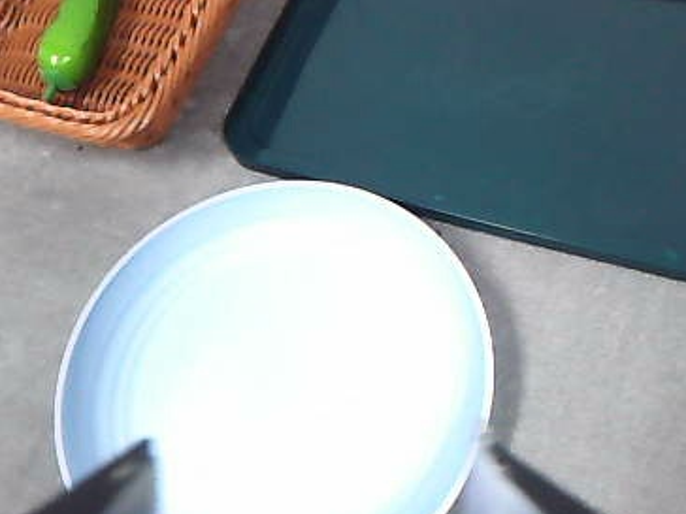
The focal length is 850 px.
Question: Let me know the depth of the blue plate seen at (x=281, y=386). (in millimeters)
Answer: 387 mm

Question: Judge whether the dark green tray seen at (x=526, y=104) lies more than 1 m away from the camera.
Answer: no

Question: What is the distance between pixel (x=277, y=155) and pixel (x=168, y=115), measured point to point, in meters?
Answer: 0.060 m

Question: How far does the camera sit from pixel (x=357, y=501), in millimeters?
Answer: 356 mm

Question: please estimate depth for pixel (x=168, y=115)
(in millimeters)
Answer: 442 mm

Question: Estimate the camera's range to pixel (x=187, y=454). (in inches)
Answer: 15.0 in

